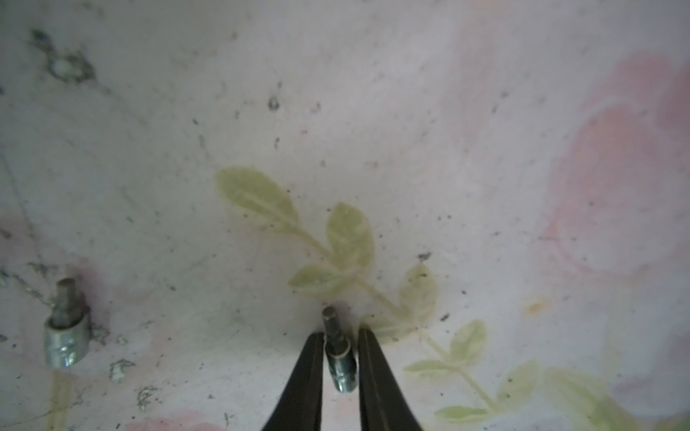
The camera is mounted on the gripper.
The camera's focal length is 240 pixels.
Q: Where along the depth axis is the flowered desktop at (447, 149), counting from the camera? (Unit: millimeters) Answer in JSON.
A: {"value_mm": 64}
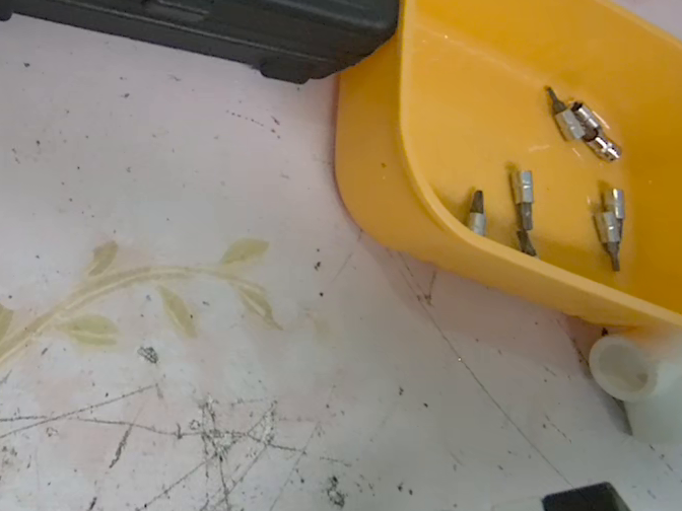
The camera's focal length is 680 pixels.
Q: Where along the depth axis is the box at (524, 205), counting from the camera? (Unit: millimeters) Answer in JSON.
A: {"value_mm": 460}
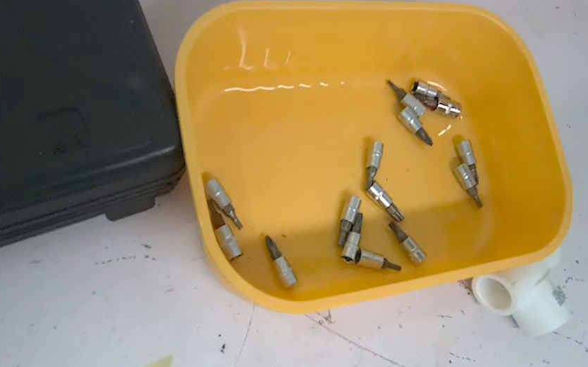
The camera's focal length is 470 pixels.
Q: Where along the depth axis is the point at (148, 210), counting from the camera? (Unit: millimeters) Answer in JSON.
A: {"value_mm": 286}
